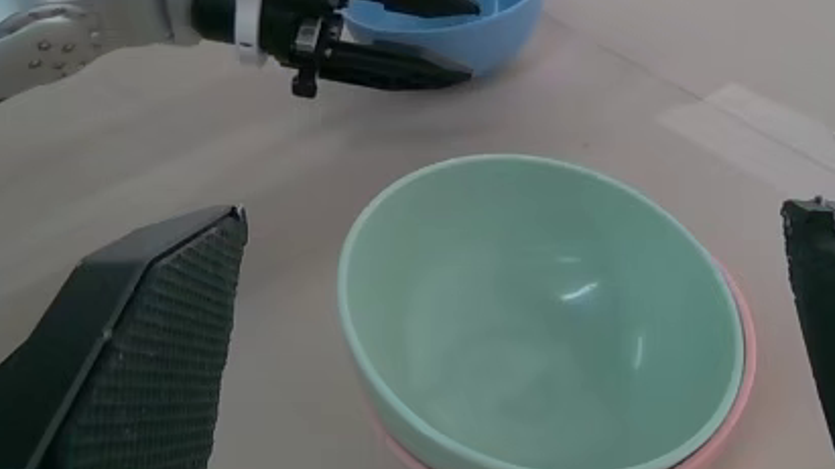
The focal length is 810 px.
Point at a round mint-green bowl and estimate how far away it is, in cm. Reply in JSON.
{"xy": [543, 333], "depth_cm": 30.6}
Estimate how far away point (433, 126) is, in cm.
46.3
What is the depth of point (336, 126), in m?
0.473
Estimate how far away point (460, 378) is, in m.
0.296
